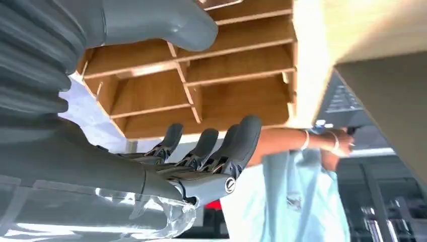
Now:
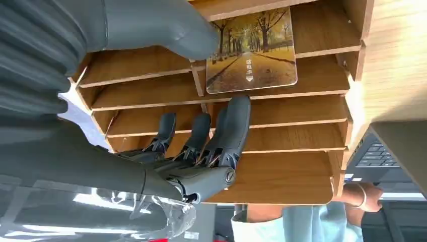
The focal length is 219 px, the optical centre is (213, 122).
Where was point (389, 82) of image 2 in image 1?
[347, 18]
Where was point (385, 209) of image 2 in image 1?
[364, 165]
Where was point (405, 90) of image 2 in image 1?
[361, 26]
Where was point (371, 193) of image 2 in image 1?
[343, 139]
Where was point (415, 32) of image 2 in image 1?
out of view
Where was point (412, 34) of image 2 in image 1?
out of view
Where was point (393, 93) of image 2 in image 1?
[352, 30]
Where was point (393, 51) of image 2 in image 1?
out of view
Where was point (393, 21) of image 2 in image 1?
out of view
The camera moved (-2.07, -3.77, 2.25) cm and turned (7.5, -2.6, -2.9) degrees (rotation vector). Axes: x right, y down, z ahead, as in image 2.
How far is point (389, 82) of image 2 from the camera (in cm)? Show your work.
Match in image 1: (347, 18)
Lens distortion: small
With the camera's turn undone = (347, 18) rotated by (-7.5, 2.6, 2.9) degrees = (358, 56)
Disparity in x = 358 - 389 = -31 px
Pixels from centre = 358 - 213 = 145 px
Depth = (focal length * move right - pixels from centre * move ahead) / disparity = (219 * (-2.07) - 145 * 2.25) / (-31) = (-453.33 - 326.25) / (-31) = -779.58 / (-31) = 25.1 cm
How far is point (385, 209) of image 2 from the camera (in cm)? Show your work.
Match in image 1: (364, 165)
Lens distortion: small
With the camera's turn undone = (364, 165) rotated by (-7.5, 2.6, 2.9) degrees = (382, 206)
Disparity in x = 382 - 385 = -3 px, too small to triangulate
Depth: about 308.4 cm
